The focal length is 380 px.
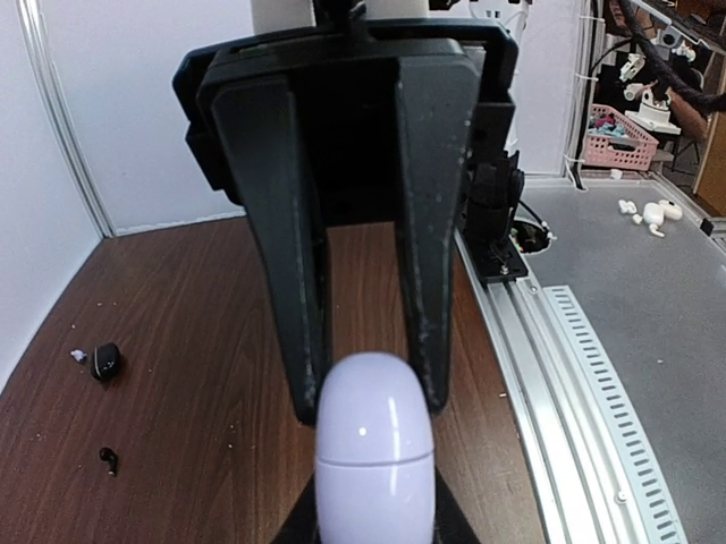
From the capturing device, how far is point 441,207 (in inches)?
2.93

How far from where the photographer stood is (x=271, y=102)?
0.078 metres

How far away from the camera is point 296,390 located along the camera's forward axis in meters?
0.071

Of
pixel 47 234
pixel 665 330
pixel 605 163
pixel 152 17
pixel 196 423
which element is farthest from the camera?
pixel 605 163

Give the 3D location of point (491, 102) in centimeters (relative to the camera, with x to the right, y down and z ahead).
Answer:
(3.7, -5.6, 10.5)

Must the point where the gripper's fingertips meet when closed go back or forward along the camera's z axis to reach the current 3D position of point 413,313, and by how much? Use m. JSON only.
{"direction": "back", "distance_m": 0.020}

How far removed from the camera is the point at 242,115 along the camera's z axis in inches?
3.07

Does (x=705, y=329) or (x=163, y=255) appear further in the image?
(x=163, y=255)

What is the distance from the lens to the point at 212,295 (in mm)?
507

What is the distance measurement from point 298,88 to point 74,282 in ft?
2.394

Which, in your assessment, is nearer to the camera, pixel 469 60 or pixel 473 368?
pixel 469 60

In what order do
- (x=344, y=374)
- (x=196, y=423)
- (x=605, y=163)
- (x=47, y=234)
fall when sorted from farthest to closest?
(x=605, y=163)
(x=47, y=234)
(x=196, y=423)
(x=344, y=374)

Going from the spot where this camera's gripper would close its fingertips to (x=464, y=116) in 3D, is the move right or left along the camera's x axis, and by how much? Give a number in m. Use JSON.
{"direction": "right", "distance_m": 0.019}

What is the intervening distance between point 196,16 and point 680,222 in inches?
36.84

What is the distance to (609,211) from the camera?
591 mm

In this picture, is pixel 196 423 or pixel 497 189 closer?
pixel 196 423

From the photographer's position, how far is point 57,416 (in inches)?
13.76

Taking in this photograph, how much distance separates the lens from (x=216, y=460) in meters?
0.318

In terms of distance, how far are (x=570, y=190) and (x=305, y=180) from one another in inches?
27.85

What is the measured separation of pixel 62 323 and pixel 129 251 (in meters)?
0.199

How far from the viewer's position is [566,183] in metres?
0.678

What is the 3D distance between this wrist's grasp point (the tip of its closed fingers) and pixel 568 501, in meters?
0.269

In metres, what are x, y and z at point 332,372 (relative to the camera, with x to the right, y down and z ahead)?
(-0.008, 0.017, 0.073)

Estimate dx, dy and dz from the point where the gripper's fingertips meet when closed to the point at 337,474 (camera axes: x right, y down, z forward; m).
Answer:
(-0.007, -0.021, -0.035)

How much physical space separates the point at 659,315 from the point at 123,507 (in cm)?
65.2

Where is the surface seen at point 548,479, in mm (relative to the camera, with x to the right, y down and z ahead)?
(153, 171, 279)

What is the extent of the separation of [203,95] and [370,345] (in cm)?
35.7
